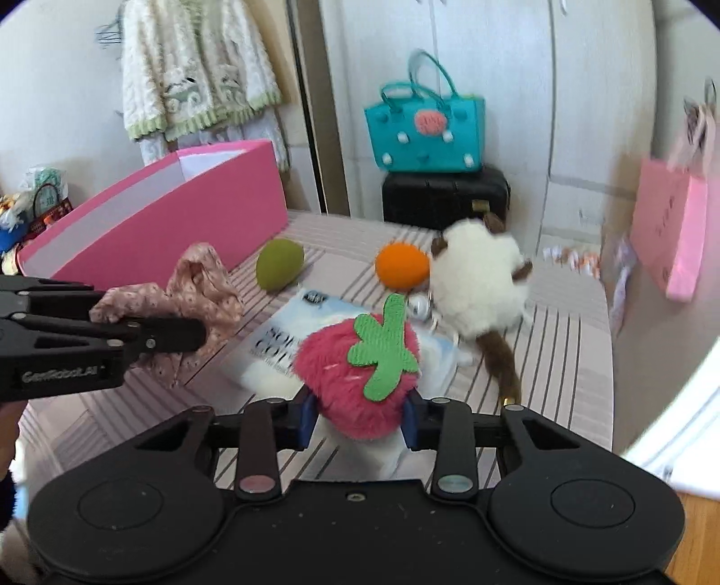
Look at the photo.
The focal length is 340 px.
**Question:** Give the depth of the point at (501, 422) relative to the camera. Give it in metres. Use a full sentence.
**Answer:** From the viewpoint of this photo, the point at (501, 422) is 0.088 m away.

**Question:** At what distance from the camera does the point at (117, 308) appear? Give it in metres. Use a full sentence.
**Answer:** The camera sees the point at (117, 308) at a depth of 0.129 m.

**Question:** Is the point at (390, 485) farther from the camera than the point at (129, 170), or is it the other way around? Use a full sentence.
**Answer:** Of the point at (390, 485) and the point at (129, 170), the one farther from the camera is the point at (129, 170).

